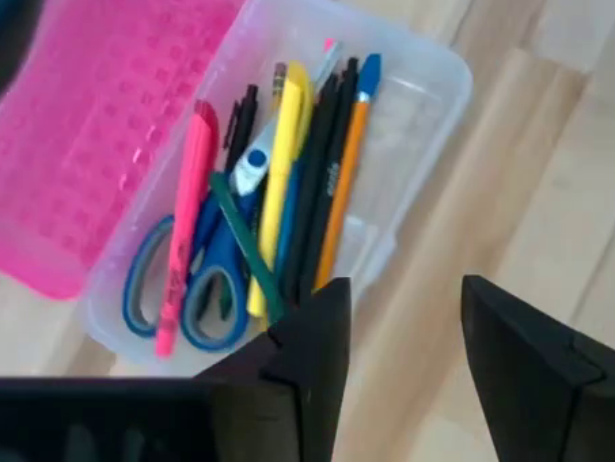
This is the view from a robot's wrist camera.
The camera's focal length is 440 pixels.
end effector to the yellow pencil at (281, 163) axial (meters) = 0.133
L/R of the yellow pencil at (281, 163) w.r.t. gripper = left
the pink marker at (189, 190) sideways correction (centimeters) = left by 10.5
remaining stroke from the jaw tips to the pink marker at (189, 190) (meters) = 0.126
